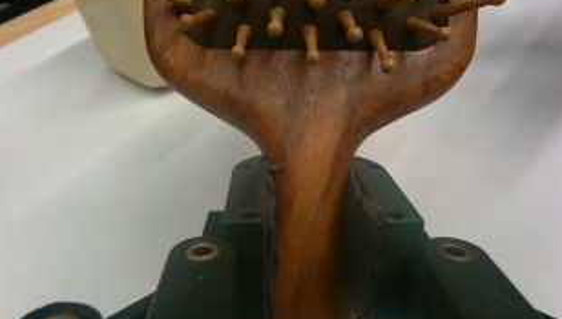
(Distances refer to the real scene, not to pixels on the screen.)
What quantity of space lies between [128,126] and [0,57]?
0.175m

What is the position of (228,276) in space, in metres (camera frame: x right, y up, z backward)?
(-0.008, -0.019, -0.062)

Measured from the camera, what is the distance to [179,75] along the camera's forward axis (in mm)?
88

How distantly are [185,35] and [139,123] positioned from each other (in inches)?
7.82

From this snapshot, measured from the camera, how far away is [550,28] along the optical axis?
0.319 meters

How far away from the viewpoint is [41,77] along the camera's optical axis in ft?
1.042

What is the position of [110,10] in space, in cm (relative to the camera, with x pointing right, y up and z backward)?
(-10.8, 9.4, -24.9)

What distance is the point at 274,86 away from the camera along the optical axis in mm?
90

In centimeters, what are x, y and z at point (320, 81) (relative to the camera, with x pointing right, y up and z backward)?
(0.9, 1.8, -9.0)

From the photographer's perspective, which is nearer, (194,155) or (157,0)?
(157,0)

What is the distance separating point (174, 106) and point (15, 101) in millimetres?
130

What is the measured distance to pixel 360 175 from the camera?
0.089m

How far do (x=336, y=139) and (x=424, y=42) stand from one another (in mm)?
30

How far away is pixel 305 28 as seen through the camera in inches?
3.50

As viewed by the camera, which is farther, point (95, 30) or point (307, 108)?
point (95, 30)

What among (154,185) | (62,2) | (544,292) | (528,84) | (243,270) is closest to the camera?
(243,270)

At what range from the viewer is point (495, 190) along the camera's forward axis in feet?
0.707

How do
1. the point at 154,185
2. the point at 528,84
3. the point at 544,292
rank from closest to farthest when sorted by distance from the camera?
the point at 544,292, the point at 154,185, the point at 528,84

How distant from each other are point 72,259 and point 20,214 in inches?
2.05

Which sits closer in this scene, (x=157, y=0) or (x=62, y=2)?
(x=157, y=0)

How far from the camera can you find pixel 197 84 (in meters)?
0.088

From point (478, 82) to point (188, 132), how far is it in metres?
0.201

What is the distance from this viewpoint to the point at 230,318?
0.176 ft
